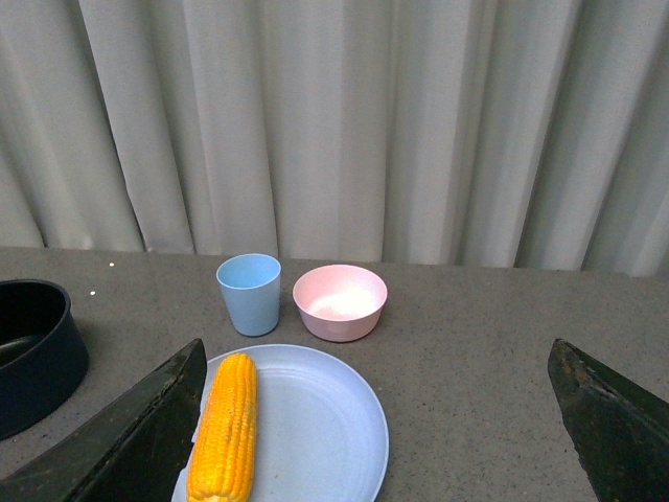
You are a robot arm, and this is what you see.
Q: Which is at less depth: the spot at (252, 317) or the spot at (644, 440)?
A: the spot at (644, 440)
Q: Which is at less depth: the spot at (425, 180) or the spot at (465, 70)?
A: the spot at (465, 70)
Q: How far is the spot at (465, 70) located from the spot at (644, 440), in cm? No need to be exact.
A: approx. 55 cm
